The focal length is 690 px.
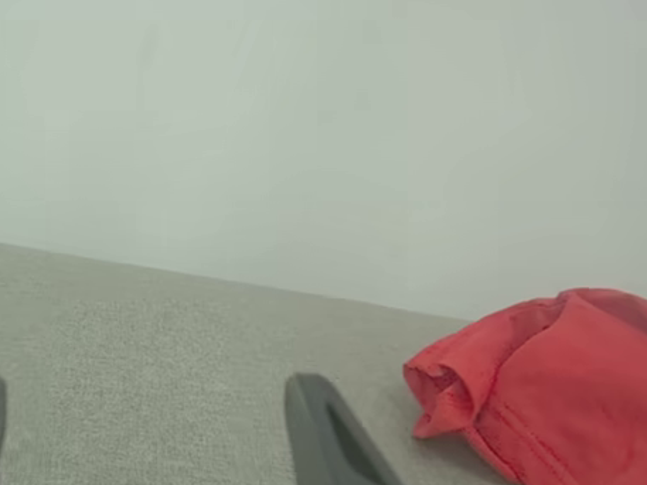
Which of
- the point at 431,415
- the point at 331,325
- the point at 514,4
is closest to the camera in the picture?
the point at 431,415

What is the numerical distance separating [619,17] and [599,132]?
95 mm

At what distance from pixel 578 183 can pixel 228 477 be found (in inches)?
22.00

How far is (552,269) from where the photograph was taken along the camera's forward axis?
2.506 ft

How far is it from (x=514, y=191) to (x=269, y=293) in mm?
326

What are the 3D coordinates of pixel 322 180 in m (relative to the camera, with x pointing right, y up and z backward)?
(-0.003, 0.056, -0.677)

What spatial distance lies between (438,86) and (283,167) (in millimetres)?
147

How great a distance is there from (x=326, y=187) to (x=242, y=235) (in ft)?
0.287

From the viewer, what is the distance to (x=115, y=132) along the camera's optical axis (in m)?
0.614

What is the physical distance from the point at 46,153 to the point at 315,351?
0.345m

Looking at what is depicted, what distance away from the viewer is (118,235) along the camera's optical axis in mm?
641

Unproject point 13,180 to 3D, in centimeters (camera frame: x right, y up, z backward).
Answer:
(-27.8, 6.3, -60.2)

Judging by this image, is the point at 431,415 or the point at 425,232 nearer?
the point at 431,415

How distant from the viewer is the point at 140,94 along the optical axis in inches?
24.06

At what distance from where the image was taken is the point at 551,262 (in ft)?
2.498

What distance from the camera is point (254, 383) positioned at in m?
0.348

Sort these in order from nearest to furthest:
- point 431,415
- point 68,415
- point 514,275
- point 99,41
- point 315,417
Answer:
1. point 315,417
2. point 68,415
3. point 431,415
4. point 99,41
5. point 514,275

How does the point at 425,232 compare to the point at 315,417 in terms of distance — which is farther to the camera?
the point at 425,232

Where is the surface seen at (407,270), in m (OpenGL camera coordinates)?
(0.081, -0.030, -0.727)

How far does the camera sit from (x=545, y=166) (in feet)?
2.384

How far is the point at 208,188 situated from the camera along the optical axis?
65.1 centimetres

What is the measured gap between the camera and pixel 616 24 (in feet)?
2.304

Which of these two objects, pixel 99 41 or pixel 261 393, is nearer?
pixel 261 393
